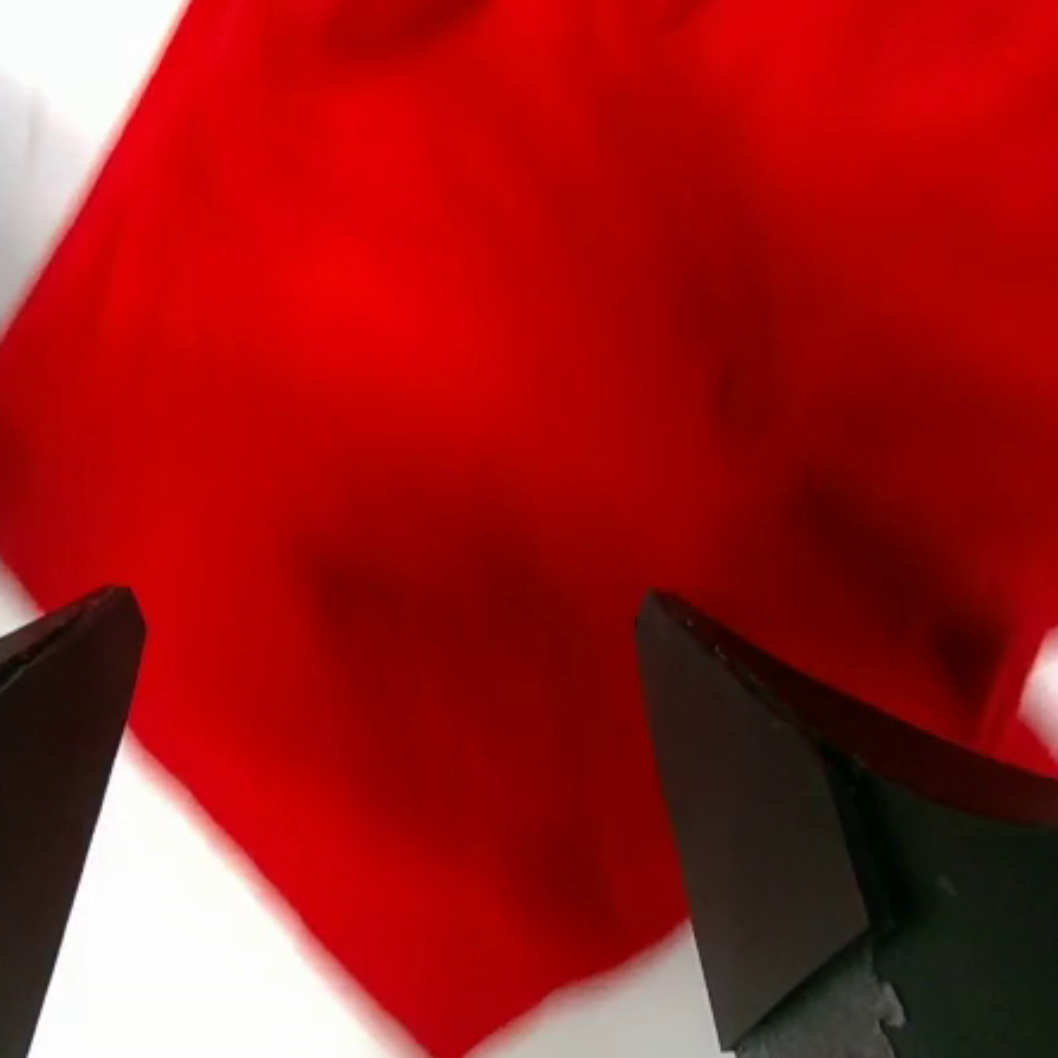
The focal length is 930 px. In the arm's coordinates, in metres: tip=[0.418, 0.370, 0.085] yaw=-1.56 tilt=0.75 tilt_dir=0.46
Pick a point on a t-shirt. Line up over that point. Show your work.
T-shirt: at (569, 398)
Where the gripper would land: (492, 532)
Gap right in the image ≈ 0.015 m
Gap up in the image ≈ 0.029 m
Image right, in the arm's axes = (cos(yaw), sin(yaw)) = (cos(-1.56), sin(-1.56)) = (0.011, -1.000)
Image up, in the arm's axes = (-sin(yaw), cos(yaw)) = (1.000, 0.011)
Move = gap right * image right + gap up * image up = 0.015 * (0.011, -1.000) + 0.029 * (1.000, 0.011) = (0.029, -0.015) m
Goal = tip + move = (0.418, 0.370) + (0.029, -0.015) = (0.447, 0.355) m
Length of the move = sqrt(0.029^2 + (-0.015)^2) = 0.033 m
Lined up before the move (within 0.02 m)? 0.033 >= 0.02, so no
